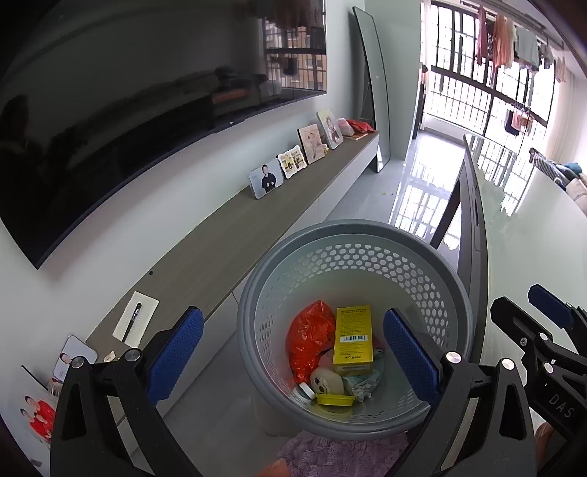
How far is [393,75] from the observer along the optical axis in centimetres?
143.0

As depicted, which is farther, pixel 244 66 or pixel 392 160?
pixel 392 160

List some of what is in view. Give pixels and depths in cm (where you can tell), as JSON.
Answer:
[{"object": "grey perforated basket", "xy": [352, 235], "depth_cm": 30.2}, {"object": "red plastic bag", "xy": [310, 338], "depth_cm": 34.1}, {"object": "purple rug", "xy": [341, 455]}, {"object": "yellow box", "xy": [352, 336], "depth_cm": 34.3}]

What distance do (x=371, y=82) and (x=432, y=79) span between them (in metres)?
2.26

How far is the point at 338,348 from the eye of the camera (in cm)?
33.5

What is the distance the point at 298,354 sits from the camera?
35.6 cm

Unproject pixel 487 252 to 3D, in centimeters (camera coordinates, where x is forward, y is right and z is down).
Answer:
(21.9, 26.1, 1.0)

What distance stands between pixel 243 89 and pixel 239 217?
46.5cm

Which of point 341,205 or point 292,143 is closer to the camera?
point 292,143

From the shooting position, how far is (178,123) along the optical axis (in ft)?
1.60

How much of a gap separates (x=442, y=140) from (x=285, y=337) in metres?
3.63

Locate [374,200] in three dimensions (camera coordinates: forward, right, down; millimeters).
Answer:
(1522, 582, -323)

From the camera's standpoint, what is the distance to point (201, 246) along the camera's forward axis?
72.0 centimetres

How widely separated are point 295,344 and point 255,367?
184 mm

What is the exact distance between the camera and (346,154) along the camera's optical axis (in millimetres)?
1180

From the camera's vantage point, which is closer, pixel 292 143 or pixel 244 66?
pixel 244 66

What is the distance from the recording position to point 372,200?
1.52 meters

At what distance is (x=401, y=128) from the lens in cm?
178.0
